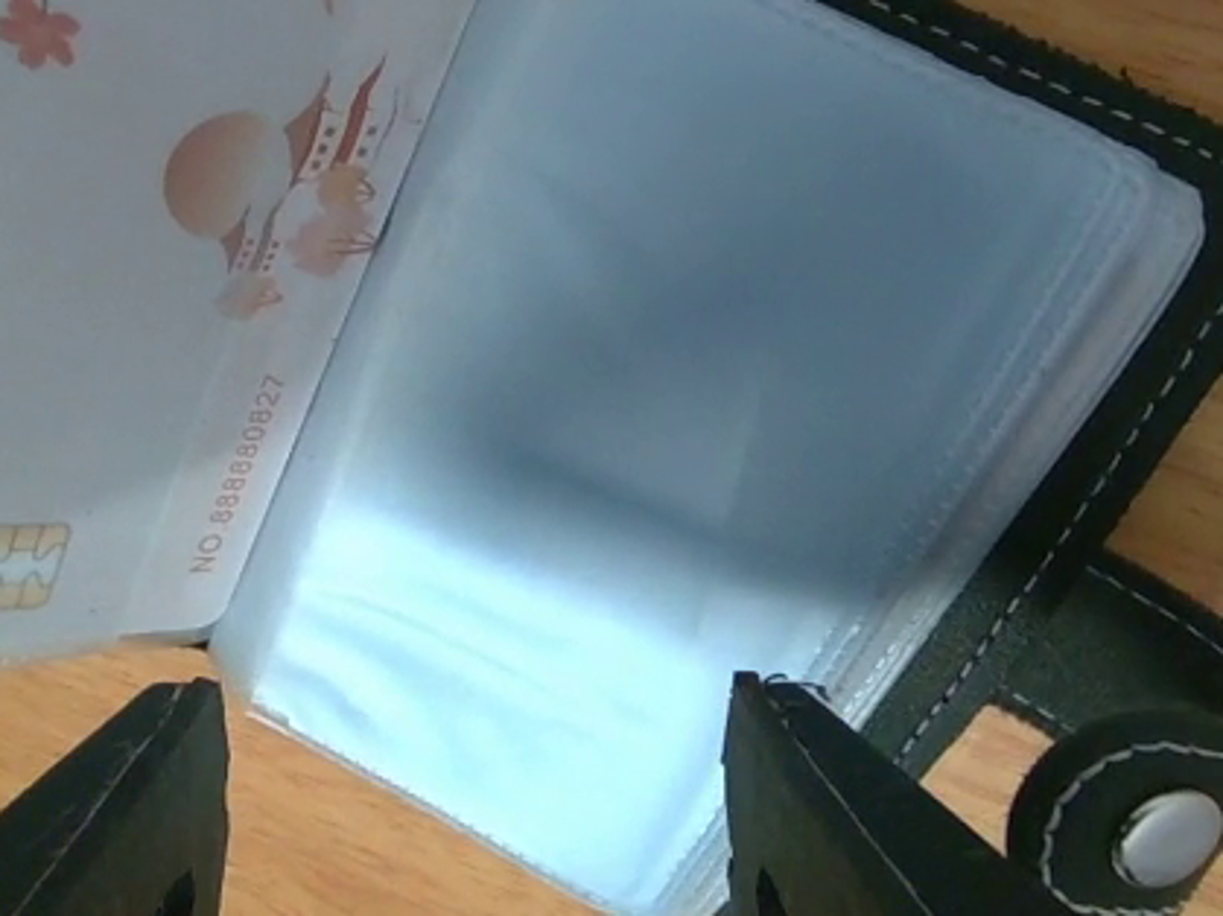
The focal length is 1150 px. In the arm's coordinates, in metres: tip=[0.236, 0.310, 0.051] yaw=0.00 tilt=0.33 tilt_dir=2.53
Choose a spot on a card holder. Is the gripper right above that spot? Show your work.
Card holder: pixel (789, 316)
Where the gripper would land: (549, 588)
Offset right in the image ~ 0.023 m
Offset up in the image ~ 0.031 m
Image right, in the arm's axes = (cos(yaw), sin(yaw)) = (cos(0.00), sin(0.00)) = (1.000, 0.000)
Image up, in the arm's axes = (-sin(yaw), cos(yaw)) = (0.000, 1.000)
Move = offset right * image right + offset up * image up = 0.023 * (1.000, 0.000) + 0.031 * (0.000, 1.000) = (0.023, 0.031) m
Goal = tip + move = (0.236, 0.310) + (0.023, 0.031) = (0.259, 0.341) m
Length of the move = sqrt(0.023**2 + 0.031**2) = 0.039 m
Lined up (within 0.02 m)? 0.039 >= 0.02, so no
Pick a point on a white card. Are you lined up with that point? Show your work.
White card: pixel (135, 45)
Where the gripper would land: (549, 588)
Offset right in the image ~ -0.028 m
Offset up in the image ~ 0.056 m
Image right, in the arm's axes = (cos(yaw), sin(yaw)) = (cos(0.00), sin(0.00)) = (1.000, 0.000)
Image up, in the arm's axes = (-sin(yaw), cos(yaw)) = (0.000, 1.000)
Move = offset right * image right + offset up * image up = -0.028 * (1.000, 0.000) + 0.056 * (0.000, 1.000) = (-0.028, 0.056) m
Goal = tip + move = (0.236, 0.310) + (-0.028, 0.056) = (0.208, 0.366) m
Length of the move = sqrt((-0.028)**2 + 0.056**2) = 0.063 m
Lined up (within 0.02 m)? 0.063 >= 0.02, so no
